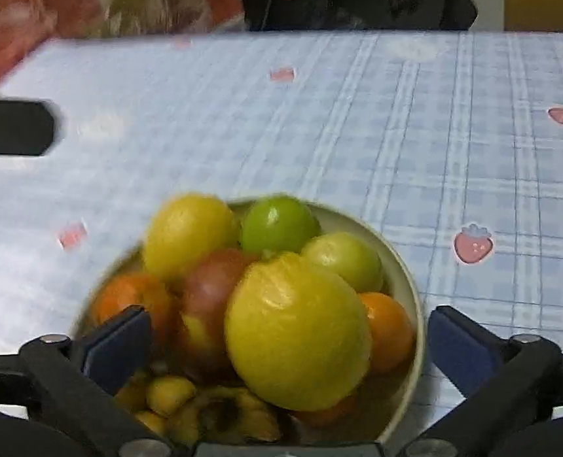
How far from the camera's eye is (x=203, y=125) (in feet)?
1.202

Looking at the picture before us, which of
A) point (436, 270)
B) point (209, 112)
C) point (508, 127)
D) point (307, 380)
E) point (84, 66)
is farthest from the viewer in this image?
point (84, 66)

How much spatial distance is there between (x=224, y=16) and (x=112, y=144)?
2.993 feet

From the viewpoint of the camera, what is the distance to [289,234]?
0.244 meters

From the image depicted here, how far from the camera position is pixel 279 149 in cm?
32.4

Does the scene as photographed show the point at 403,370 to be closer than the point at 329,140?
Yes

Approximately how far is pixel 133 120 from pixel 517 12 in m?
0.428

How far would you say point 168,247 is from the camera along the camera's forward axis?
0.796 feet

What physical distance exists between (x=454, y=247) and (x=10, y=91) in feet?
1.795

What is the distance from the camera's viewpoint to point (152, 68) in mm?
463

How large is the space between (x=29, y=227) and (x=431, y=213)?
0.273 m

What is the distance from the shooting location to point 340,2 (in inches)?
43.37

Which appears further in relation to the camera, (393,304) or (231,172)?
(231,172)

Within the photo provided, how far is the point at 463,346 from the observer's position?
3.91 inches

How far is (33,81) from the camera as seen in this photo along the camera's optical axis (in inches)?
21.03

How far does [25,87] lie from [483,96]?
0.506 metres

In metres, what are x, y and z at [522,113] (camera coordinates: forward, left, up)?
(0.297, -0.162, 0.075)

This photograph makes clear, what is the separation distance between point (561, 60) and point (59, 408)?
40.2 cm

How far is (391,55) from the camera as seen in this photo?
38.1 centimetres

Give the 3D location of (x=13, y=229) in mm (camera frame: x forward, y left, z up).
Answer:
(330, 199, -4)

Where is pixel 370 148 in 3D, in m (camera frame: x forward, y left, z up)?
(0.305, -0.056, 0.050)

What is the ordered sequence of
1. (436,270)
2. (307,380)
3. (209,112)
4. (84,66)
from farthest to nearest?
(84,66) → (209,112) → (436,270) → (307,380)

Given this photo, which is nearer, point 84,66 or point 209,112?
point 209,112
